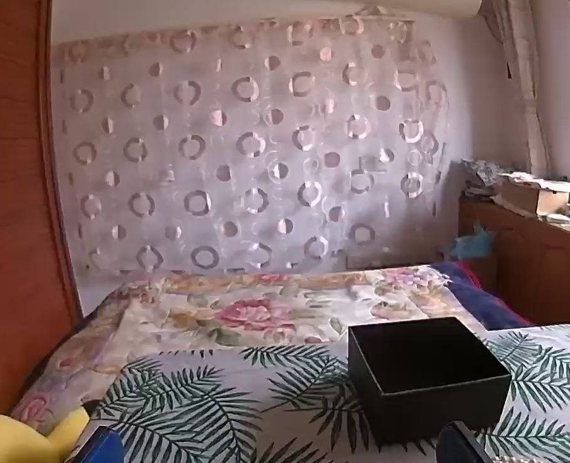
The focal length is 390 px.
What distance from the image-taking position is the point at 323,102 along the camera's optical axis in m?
2.134

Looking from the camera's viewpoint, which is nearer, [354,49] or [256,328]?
[256,328]

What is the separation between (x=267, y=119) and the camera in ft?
6.986

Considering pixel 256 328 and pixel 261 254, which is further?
pixel 261 254

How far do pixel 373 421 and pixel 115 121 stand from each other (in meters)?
2.183

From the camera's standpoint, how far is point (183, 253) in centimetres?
221.6

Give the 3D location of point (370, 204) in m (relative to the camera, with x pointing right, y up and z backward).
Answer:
(0.500, 0.172, -2.261)

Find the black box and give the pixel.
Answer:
(426, 381)

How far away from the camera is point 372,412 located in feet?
0.980

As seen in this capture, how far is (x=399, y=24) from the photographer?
2068 mm

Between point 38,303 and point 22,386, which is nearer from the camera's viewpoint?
point 22,386

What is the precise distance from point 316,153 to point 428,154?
678 millimetres

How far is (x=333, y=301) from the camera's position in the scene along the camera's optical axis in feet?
4.397

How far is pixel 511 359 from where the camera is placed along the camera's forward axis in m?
0.399

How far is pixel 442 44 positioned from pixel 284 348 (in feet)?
7.733

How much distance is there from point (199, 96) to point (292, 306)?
1370mm

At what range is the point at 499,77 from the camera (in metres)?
2.170

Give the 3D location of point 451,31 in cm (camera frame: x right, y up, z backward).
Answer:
(103.8, 134.7, -210.1)
